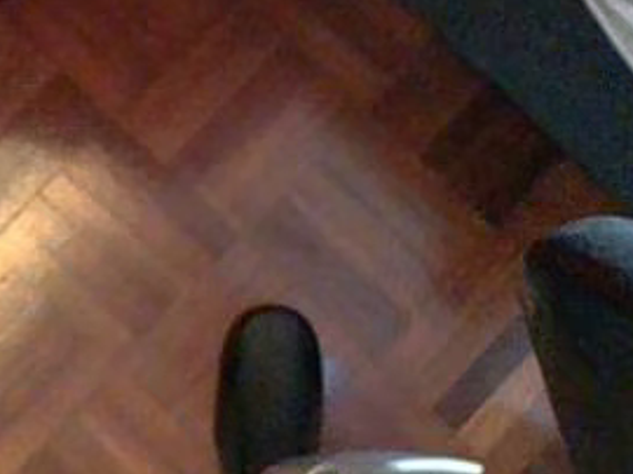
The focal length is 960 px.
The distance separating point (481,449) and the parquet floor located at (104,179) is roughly 317 millimeters.
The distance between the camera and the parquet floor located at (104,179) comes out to 645 millimeters.
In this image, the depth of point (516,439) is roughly 675 millimeters.
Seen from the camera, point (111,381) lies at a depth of 641 millimeters.
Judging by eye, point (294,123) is 662 millimeters from the camera.
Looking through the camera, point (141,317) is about 645 millimeters away.
